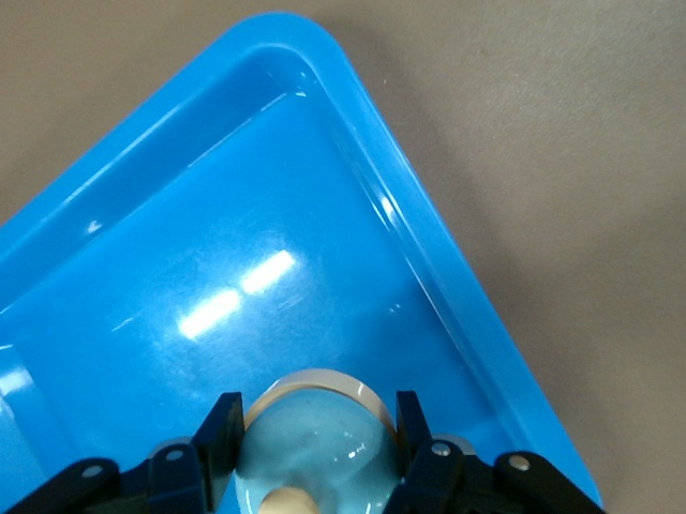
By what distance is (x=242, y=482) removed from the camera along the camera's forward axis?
0.420 feet

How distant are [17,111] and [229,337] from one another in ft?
0.60

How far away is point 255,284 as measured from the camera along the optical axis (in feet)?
0.69

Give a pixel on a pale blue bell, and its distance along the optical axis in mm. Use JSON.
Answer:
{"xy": [311, 450], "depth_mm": 121}

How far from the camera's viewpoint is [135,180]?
0.20m

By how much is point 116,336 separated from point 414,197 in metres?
0.19

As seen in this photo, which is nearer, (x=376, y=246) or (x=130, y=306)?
(x=376, y=246)

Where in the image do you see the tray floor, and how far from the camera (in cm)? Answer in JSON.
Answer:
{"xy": [214, 289], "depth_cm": 21.8}

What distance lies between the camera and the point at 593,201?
0.565 feet

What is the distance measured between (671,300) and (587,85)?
9.5cm

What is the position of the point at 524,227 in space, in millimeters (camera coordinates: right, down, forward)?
(78, -14, 180)

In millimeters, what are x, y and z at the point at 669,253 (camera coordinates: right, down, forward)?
(132, -2, 168)

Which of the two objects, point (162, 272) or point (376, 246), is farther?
point (162, 272)

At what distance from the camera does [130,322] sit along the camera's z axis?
0.769 ft

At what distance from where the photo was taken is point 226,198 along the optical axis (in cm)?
20.9

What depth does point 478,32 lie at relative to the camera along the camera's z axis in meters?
0.17

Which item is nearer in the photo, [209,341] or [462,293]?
[462,293]

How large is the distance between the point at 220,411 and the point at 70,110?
7.79 inches

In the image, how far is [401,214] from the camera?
0.527 feet
